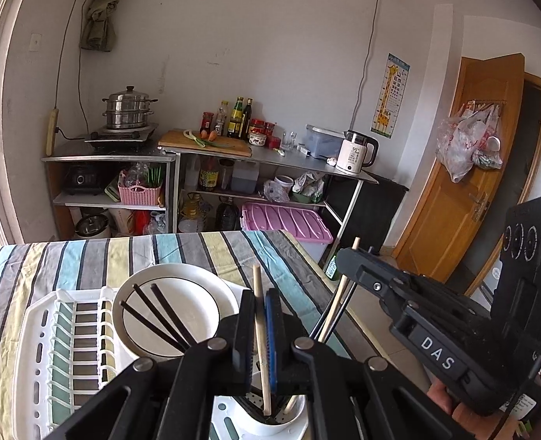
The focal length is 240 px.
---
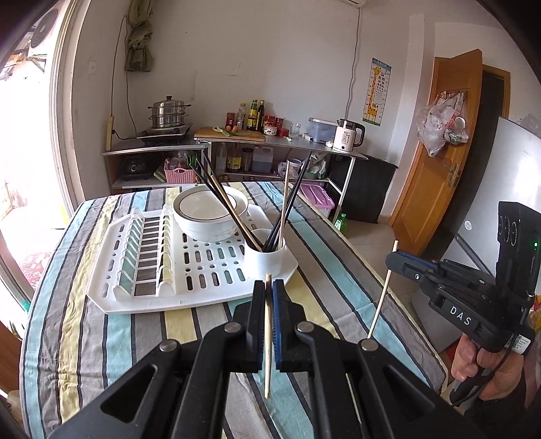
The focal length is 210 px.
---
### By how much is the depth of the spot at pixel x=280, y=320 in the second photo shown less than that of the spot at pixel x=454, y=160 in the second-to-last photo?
0.996 meters

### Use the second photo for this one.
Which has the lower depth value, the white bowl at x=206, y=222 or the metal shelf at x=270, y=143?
The white bowl

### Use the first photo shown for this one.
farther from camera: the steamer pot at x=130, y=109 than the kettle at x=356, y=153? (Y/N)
N

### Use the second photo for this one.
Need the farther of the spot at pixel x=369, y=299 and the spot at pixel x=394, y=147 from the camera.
The spot at pixel x=394, y=147

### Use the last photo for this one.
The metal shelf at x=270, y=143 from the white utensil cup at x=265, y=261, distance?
1.048 meters

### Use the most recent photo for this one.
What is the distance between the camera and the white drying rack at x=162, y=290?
0.281 meters

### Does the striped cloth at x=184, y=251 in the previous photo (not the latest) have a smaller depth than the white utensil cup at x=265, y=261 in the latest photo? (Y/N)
N

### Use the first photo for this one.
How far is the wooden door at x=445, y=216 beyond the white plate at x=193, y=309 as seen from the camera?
1.110 meters

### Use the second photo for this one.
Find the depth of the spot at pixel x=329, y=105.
1.478 meters

